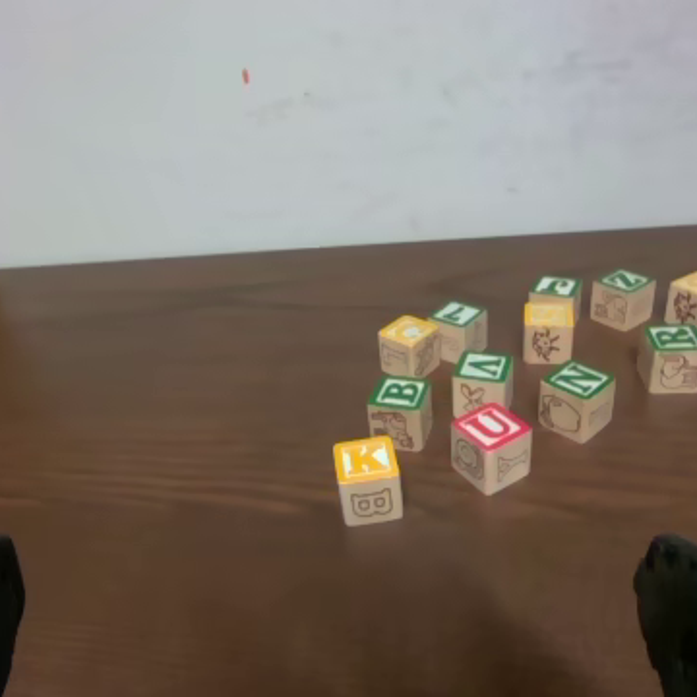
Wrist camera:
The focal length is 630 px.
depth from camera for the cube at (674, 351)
354 millimetres
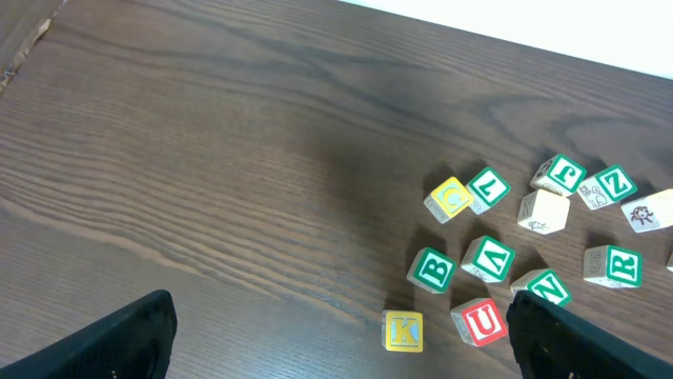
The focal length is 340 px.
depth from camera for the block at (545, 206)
308 millimetres
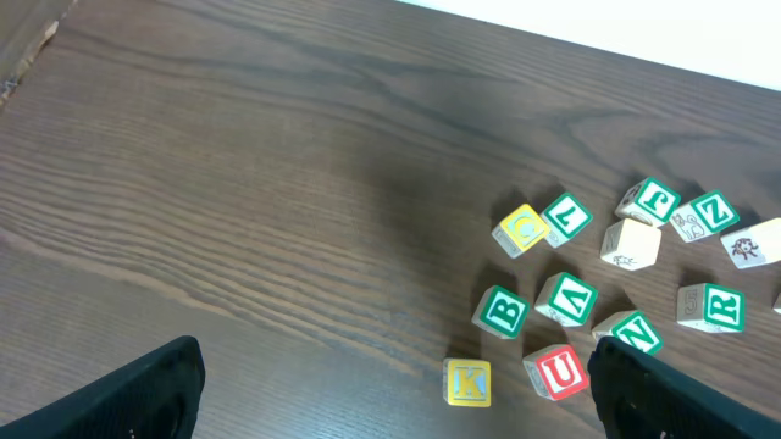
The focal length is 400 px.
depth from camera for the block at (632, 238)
308 millimetres
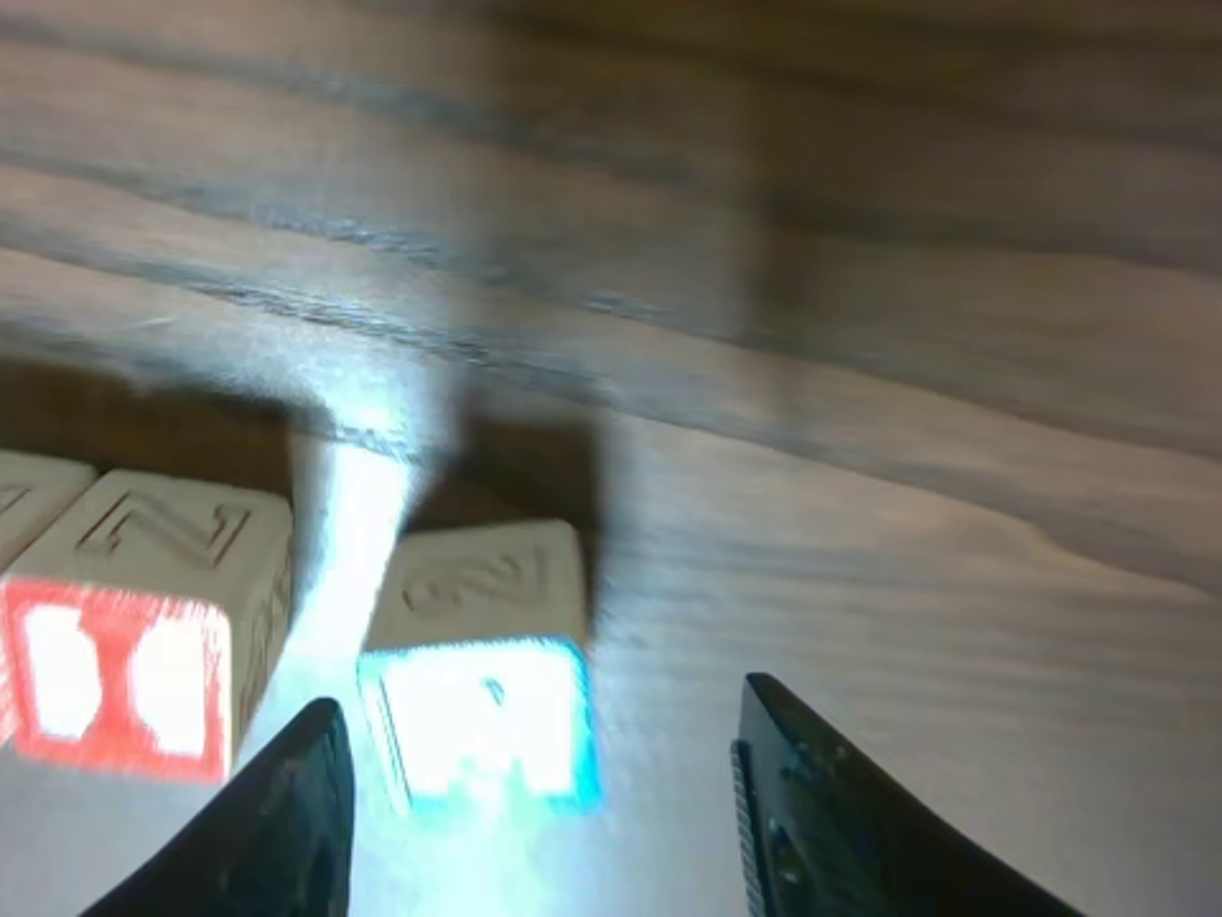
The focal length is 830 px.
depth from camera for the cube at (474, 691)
107 millimetres
